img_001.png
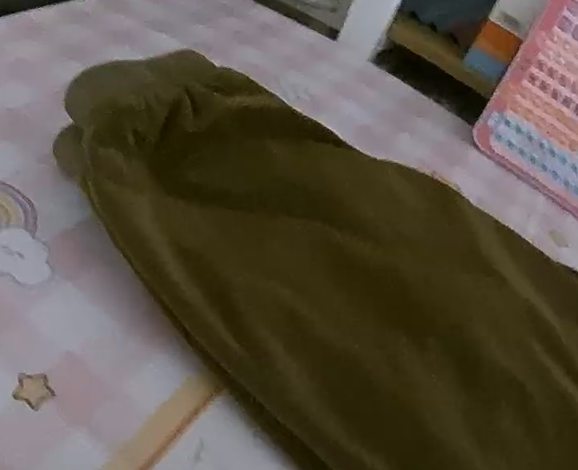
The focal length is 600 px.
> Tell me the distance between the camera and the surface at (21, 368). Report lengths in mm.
208mm
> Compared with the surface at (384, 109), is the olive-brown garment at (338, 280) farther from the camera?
no
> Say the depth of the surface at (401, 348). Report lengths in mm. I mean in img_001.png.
251mm
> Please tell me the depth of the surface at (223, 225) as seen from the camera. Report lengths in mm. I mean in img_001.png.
269mm
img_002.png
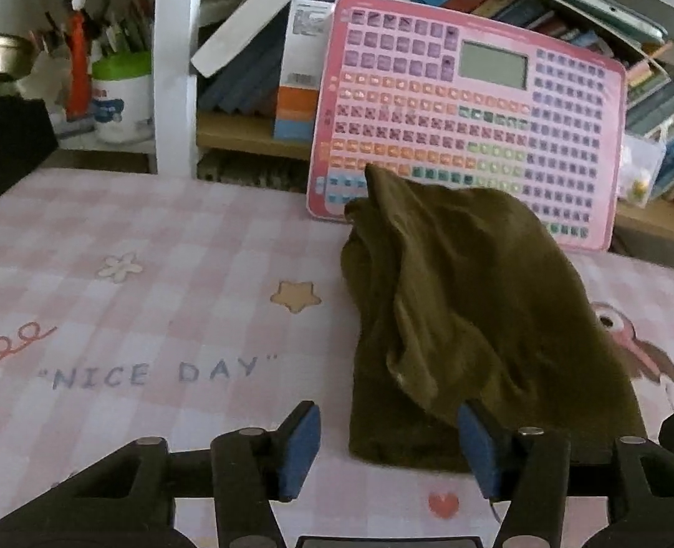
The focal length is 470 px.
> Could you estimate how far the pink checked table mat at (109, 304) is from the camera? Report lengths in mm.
300mm
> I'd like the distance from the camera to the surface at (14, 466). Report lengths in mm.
190mm
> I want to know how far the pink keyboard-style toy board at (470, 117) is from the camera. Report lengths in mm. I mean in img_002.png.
400mm
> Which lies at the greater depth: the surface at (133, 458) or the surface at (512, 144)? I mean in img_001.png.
the surface at (512, 144)
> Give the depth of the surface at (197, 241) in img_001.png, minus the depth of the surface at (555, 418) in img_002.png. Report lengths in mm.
45mm
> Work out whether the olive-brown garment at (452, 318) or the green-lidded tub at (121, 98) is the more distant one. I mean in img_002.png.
the green-lidded tub
